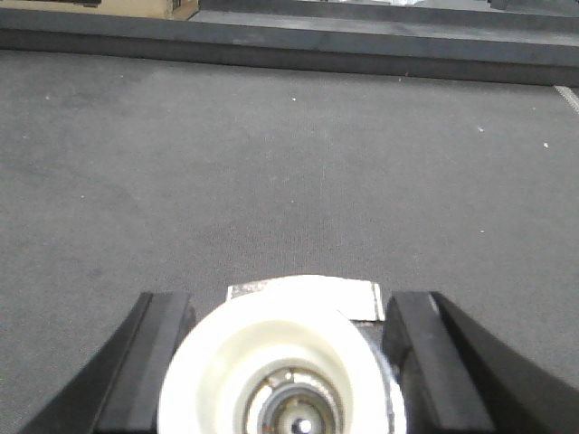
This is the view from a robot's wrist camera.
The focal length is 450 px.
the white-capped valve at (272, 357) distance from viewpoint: 10 cm
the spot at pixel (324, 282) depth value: 17 cm
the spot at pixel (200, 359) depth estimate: 9 cm
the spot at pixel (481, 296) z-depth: 46 cm
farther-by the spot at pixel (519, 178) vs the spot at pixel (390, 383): 54 cm
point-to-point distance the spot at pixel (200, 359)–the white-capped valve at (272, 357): 2 cm
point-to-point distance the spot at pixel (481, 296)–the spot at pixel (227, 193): 30 cm
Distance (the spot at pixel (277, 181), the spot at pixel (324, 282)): 42 cm
